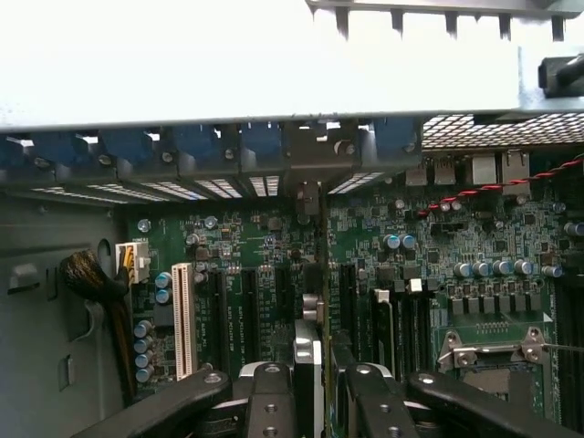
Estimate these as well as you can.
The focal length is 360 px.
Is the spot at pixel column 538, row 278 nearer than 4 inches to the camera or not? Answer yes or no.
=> No
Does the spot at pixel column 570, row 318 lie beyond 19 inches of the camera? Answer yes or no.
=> No
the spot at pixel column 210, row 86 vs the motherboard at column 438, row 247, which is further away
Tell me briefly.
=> the motherboard at column 438, row 247
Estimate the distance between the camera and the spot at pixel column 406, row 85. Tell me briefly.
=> Close to 3.2 inches.
